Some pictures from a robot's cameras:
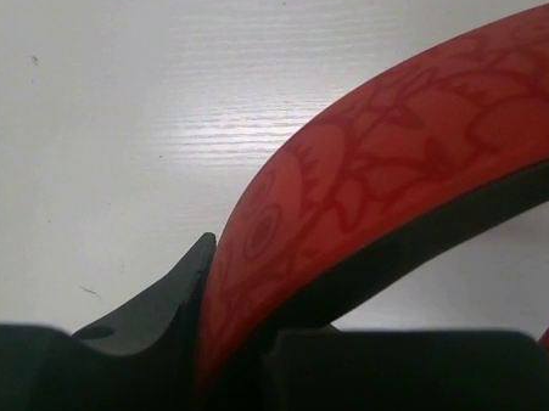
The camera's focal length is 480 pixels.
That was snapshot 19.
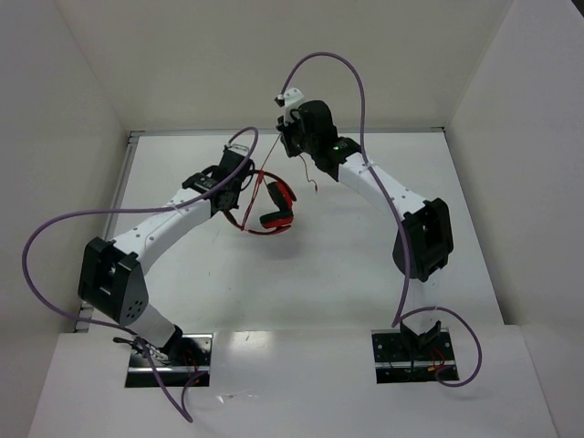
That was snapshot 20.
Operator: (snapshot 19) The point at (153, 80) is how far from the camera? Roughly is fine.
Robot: 12 inches
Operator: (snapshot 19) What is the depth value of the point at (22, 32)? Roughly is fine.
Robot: 13 inches
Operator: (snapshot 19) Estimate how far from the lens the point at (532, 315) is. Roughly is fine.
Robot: 11 inches
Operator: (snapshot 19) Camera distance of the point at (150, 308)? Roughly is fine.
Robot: 3 inches
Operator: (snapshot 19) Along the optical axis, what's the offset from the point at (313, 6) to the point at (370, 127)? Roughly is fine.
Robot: -8 inches
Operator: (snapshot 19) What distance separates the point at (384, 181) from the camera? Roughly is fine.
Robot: 3 inches
